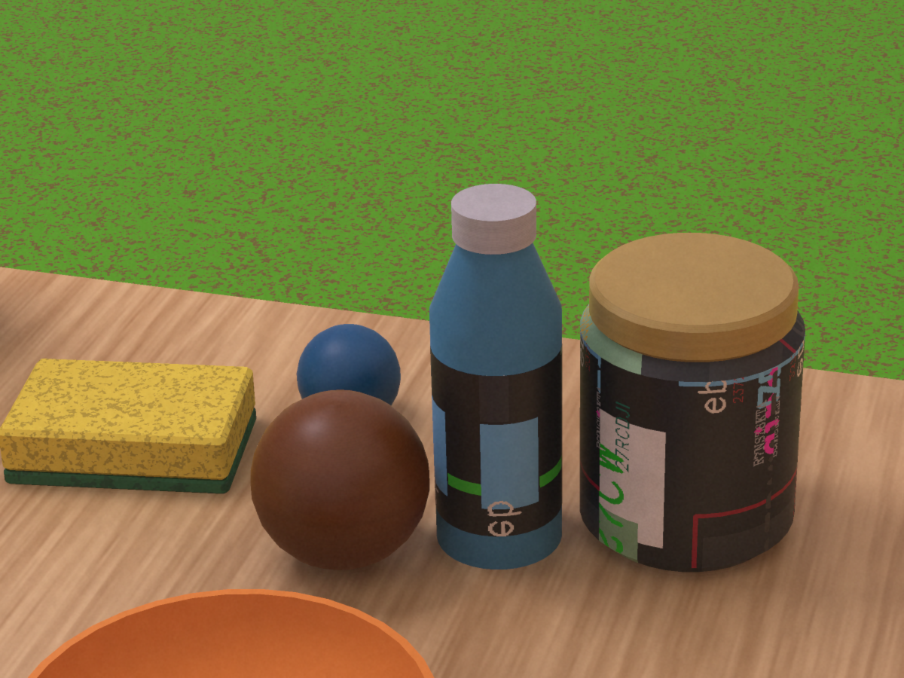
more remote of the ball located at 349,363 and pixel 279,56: pixel 279,56
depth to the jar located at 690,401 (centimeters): 79.8
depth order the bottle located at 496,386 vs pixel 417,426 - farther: pixel 417,426
